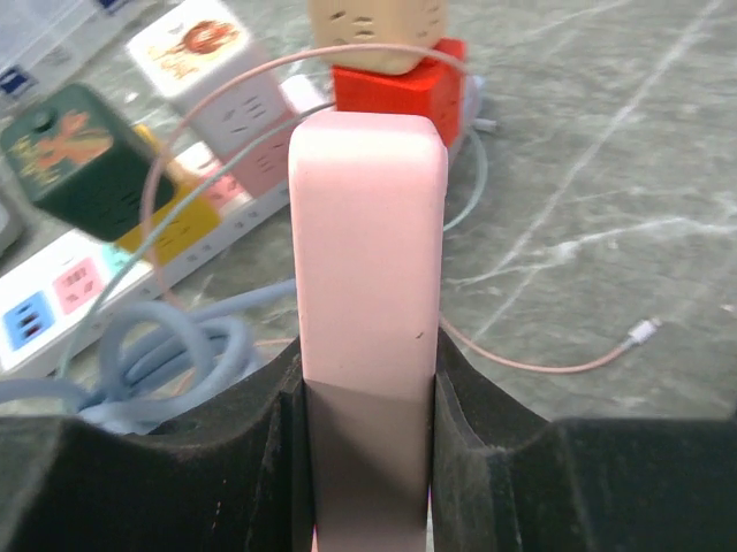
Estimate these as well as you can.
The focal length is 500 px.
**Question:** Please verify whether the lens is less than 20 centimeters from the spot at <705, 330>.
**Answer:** No.

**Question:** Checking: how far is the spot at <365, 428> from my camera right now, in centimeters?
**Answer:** Roughly 10.5 centimeters.

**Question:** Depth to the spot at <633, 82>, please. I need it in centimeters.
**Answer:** Roughly 36.3 centimeters.

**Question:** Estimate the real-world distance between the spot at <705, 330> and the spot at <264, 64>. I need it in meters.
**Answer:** Roughly 0.302 meters.

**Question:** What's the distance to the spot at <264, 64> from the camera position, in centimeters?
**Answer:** Roughly 27.3 centimeters.

